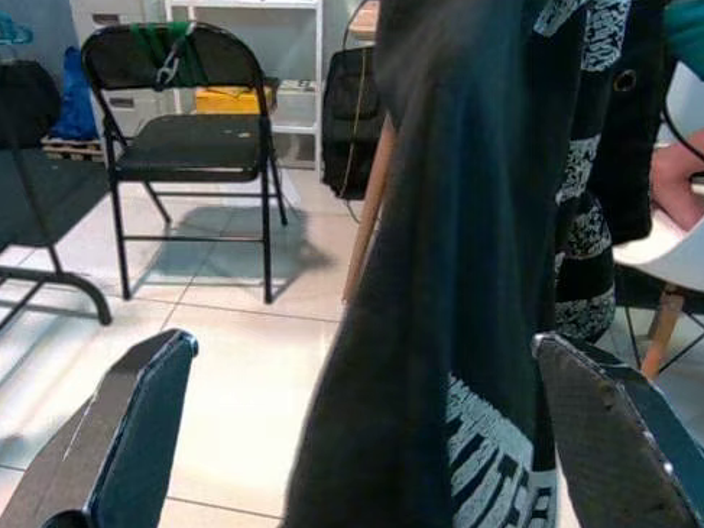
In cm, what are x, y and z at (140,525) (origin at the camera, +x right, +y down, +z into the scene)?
(-2.9, 3.6, 7.9)

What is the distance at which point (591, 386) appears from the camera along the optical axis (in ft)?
0.303

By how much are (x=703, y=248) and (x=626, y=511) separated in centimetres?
97.5

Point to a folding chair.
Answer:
(188,125)

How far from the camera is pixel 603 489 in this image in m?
0.088

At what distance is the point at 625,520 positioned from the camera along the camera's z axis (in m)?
0.082

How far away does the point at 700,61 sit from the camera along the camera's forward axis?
1096 millimetres

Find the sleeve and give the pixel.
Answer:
(457,339)

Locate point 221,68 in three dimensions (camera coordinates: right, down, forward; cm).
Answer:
(-28.1, -41.9, 123.2)

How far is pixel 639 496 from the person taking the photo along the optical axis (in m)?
0.079

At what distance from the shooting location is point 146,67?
1.248m

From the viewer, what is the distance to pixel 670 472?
2.93 inches

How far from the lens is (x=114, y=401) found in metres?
0.081

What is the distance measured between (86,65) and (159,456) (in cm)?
138.3

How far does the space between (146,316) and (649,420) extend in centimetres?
160.4
